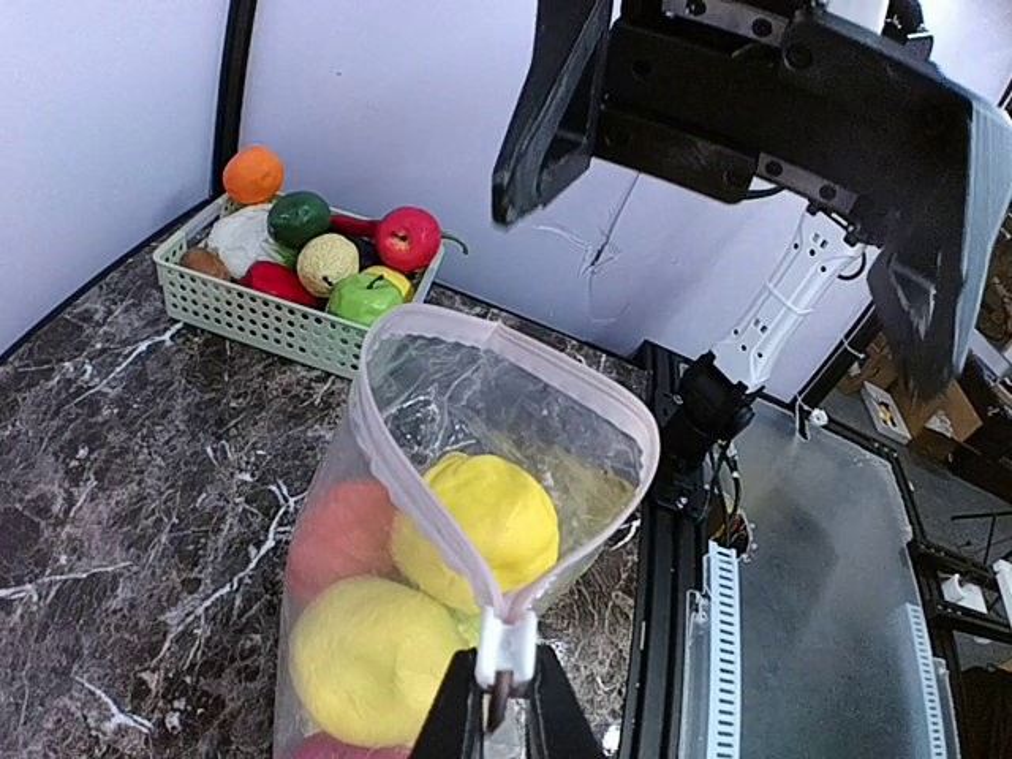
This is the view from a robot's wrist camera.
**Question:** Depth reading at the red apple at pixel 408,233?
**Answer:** 58.3 cm.

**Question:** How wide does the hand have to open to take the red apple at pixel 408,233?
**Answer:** Best guess: 7.3 cm.

